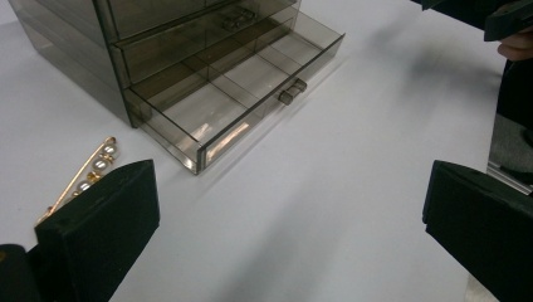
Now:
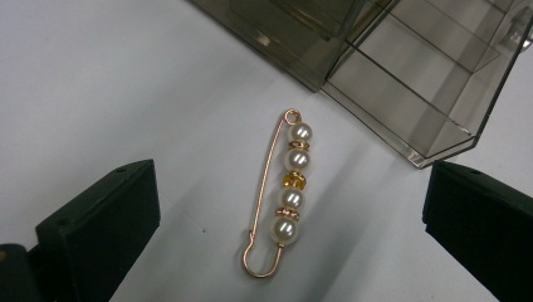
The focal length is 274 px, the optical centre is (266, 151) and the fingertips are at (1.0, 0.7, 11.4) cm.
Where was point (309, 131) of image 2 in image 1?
[115, 149]
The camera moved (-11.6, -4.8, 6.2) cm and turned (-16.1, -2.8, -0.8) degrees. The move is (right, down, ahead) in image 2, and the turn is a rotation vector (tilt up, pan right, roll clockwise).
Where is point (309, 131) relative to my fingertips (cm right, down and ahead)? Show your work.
Match in image 1: (115, 149)
Lens distortion: small
Corrected for the turn = (115, 149) rotated by (16.1, 2.8, 0.8) degrees = (127, 69)
Disparity in x = 127 - 309 = -182 px
Pixels from centre = 127 - 266 = -139 px
Depth = (focal length * move right - pixels from centre * move ahead) / disparity = (274 * (-11.6) - (-139) * 6.2) / (-182) = (-3178.4 - (-861.8)) / (-182) = -2316.6 / (-182) = 12.7 cm
Right of the camera = (x - centre x) * depth / focal length = (309 - 266) * 12.7 / 274 = 2.0 cm
Down from the camera = (y - centre y) * depth / focal length = (131 - 151) * 12.7 / 274 = -0.9 cm
Offset = (right, down, depth) - fingertips = (2.0, -0.9, 12.7) - (1.0, 0.7, 11.4) = (1.0, -1.6, 1.3) cm
Between the fingers? no
